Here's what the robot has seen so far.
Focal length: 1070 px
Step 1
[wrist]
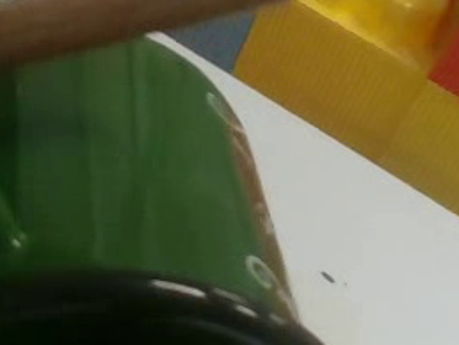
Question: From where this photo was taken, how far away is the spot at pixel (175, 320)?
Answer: Roughly 0.143 m.

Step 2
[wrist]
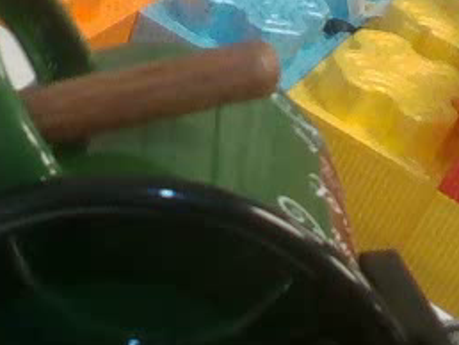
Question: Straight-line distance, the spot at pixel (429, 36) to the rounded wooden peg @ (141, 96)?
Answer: Looks like 0.907 m.

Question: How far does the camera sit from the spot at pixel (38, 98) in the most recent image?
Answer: Approximately 0.162 m.

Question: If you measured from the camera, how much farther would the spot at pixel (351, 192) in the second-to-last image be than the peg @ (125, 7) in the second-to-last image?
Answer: 0.448 m behind.

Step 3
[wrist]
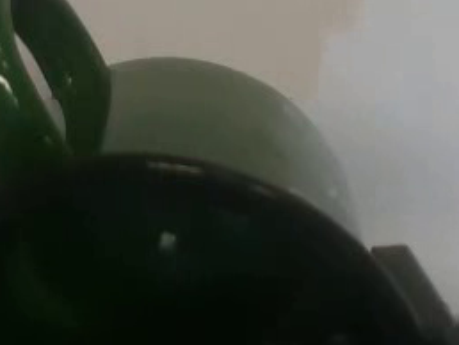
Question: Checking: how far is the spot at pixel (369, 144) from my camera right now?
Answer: The depth is 0.299 m.

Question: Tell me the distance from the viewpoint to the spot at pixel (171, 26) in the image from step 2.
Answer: 0.955 m from the camera.

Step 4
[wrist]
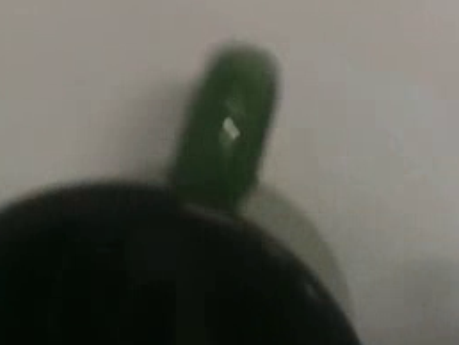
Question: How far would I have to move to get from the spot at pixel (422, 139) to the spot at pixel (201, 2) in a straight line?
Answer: ~0.062 m

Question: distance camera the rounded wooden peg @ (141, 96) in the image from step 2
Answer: The depth is 0.161 m.

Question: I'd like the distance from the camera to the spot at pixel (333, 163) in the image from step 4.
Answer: Roughly 0.259 m from the viewpoint.

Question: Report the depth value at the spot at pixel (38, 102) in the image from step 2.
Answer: I'd estimate 0.162 m.

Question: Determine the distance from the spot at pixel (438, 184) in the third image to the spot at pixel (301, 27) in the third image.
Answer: Somewhere around 0.057 m.

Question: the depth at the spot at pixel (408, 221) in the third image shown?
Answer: The camera is 0.301 m from the spot at pixel (408, 221) in the third image shown.

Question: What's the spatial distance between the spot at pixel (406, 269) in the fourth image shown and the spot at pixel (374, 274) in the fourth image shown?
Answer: Around 0.008 m, point to point.

